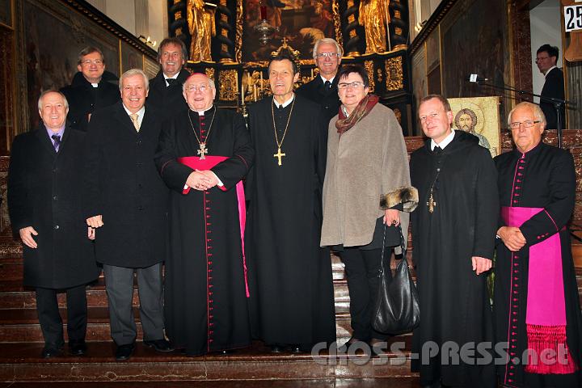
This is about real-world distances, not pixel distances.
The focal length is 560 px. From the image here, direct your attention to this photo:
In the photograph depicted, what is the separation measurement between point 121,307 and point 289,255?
1.25 m

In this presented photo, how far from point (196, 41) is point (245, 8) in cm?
182

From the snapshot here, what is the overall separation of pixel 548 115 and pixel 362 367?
523 centimetres

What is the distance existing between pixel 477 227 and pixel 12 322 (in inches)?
145

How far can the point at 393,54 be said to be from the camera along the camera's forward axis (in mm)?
14617

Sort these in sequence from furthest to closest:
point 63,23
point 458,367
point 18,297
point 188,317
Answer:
point 63,23 > point 18,297 > point 188,317 > point 458,367

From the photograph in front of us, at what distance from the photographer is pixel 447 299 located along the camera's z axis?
3.38m

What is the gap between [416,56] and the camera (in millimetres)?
13961

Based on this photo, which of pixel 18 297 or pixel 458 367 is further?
pixel 18 297

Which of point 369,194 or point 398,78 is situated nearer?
point 369,194

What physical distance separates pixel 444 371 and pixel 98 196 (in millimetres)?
2609

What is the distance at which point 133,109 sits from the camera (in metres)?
4.11

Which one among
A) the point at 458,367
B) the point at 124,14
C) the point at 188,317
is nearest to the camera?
the point at 458,367

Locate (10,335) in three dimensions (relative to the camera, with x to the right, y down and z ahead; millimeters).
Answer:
(-2268, 1142, 4539)

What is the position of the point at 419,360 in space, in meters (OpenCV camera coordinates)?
(0.81, 1.05, 3.54)

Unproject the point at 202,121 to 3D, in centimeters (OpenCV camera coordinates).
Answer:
(-64, -52, 405)

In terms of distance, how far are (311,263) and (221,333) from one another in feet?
2.63

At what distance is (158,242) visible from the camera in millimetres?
4039

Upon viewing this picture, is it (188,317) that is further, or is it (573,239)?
(573,239)

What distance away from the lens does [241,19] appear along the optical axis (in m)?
15.8

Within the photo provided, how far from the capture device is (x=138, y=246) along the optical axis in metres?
3.96

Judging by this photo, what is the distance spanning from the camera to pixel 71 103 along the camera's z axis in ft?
16.8

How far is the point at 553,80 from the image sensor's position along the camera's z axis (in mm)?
7492
